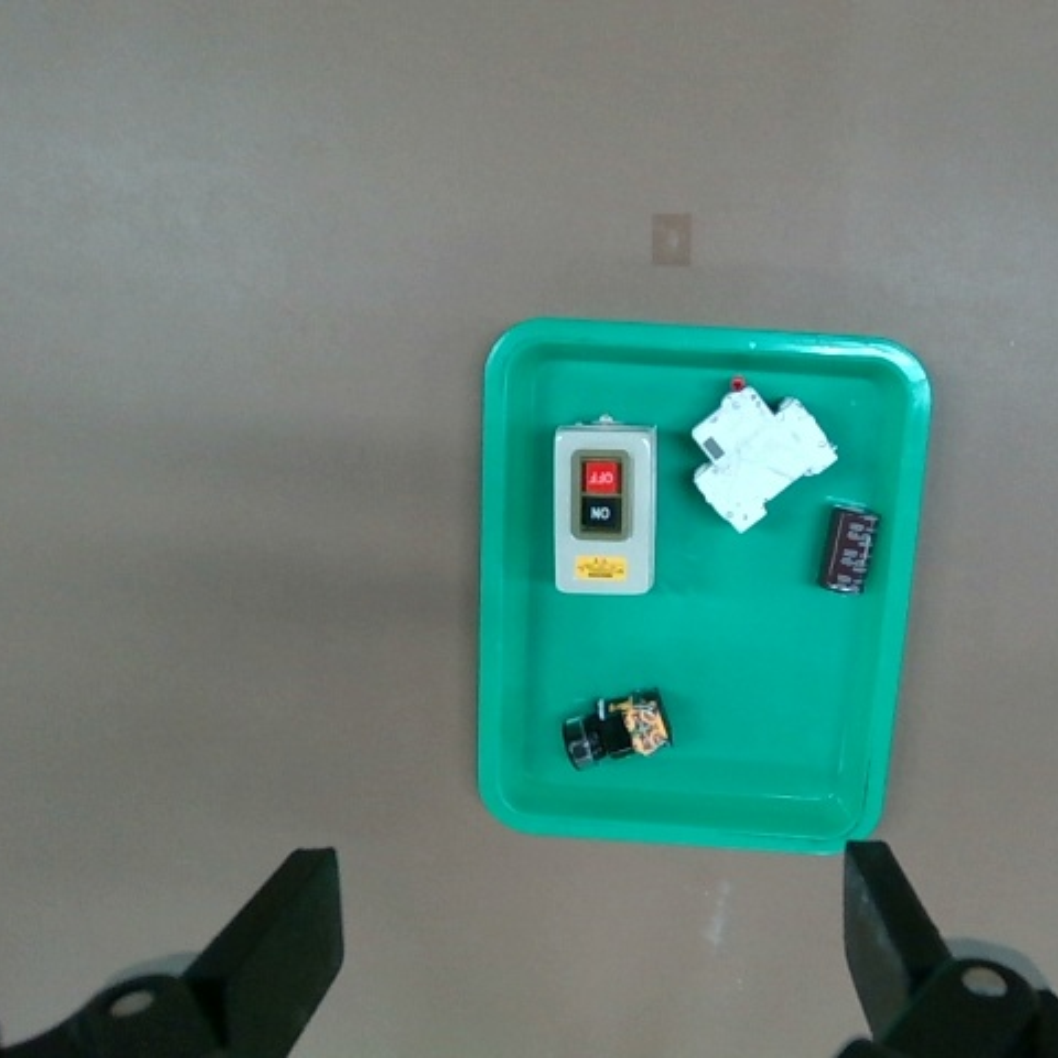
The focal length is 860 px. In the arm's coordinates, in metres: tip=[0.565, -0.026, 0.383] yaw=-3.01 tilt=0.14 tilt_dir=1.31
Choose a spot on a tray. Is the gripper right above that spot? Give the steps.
Tray: at (772, 666)
Spot straight below the gripper: (666, 505)
Error right in the picture ≈ 0.067 m
Error up in the picture ≈ -0.107 m
Picture right, in the arm's axes = (cos(yaw), sin(yaw)) = (cos(-3.01), sin(-3.01)) = (-0.991, -0.131)
Picture up, in the arm's axes = (-sin(yaw), cos(yaw)) = (0.131, -0.991)
Move = error right * picture right + error up * picture up = 0.067 * (-0.991, -0.131) + (-0.107) * (0.131, -0.991) = (-0.080, 0.097) m
Target = tip + move = (0.565, -0.026) + (-0.080, 0.097) = (0.485, 0.071) m
Distance to move = sqrt((-0.080)^2 + 0.097^2) = 0.126 m
Lined up (within 0.02 m)? 0.126 >= 0.02, so no
